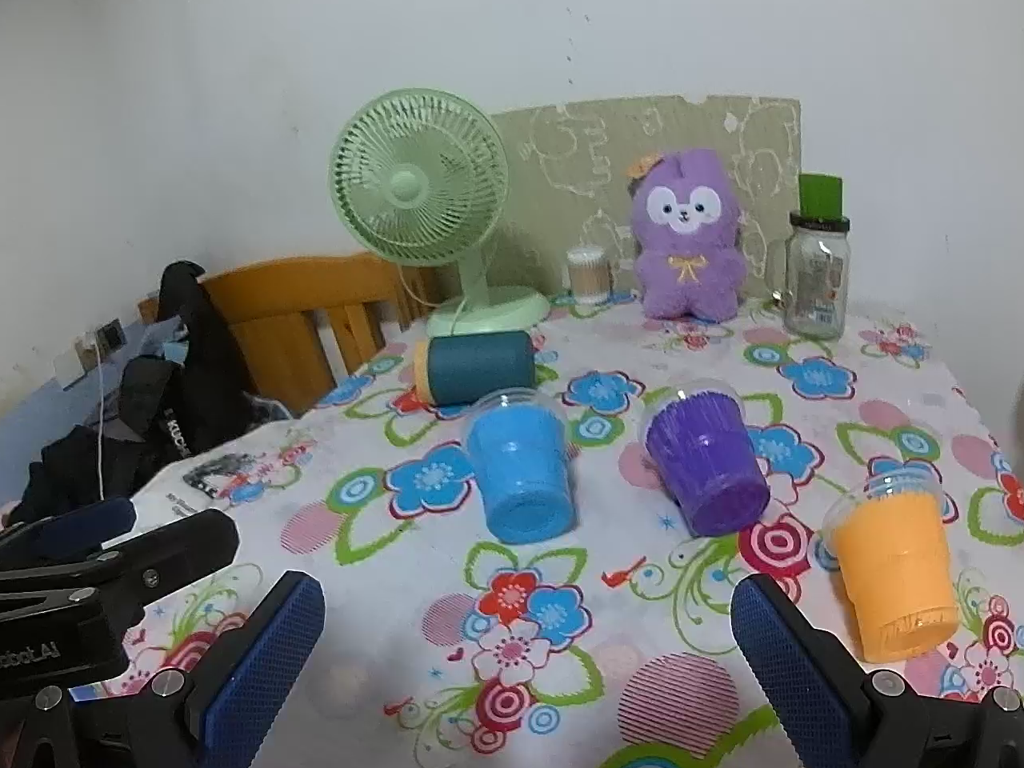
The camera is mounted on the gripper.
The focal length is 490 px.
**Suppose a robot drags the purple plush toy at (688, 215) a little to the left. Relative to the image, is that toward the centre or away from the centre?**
Toward the centre

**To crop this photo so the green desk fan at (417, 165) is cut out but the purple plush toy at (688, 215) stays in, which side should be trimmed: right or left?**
Left

